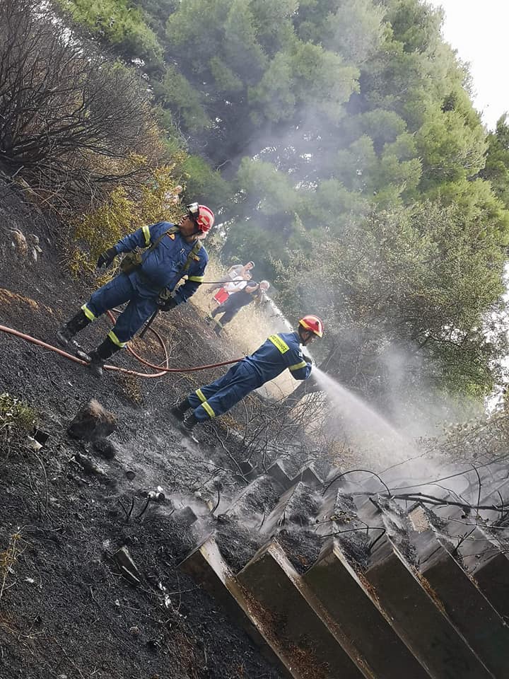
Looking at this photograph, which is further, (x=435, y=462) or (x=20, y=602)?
(x=435, y=462)

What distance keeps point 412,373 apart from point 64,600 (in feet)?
35.4

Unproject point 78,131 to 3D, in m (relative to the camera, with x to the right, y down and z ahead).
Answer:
(-2.32, -2.74, 6.63)

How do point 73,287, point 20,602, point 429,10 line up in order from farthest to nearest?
point 429,10 → point 73,287 → point 20,602

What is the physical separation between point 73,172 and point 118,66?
4.27m

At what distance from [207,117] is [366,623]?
60.8 feet

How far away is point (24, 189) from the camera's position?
6598 millimetres

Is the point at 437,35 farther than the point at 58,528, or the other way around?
the point at 437,35

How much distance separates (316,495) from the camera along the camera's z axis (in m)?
4.94

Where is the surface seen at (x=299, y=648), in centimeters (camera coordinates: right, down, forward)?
(29, 197, 320)

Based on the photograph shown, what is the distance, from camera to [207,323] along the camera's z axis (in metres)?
12.0

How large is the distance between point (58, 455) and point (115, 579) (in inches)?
37.6

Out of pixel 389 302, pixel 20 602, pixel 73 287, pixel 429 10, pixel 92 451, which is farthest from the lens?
pixel 429 10

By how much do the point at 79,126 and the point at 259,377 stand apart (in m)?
4.45

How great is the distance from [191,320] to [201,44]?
1257cm

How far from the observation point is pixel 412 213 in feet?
39.9

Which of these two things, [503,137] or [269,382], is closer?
[269,382]

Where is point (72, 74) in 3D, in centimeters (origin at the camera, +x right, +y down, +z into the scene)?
(-244, -355, 675)

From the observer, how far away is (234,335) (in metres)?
13.5

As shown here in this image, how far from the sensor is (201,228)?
502 centimetres

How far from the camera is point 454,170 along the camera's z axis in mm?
17359

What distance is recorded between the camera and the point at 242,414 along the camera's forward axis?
24.7 ft

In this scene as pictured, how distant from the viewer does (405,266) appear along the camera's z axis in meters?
10.7
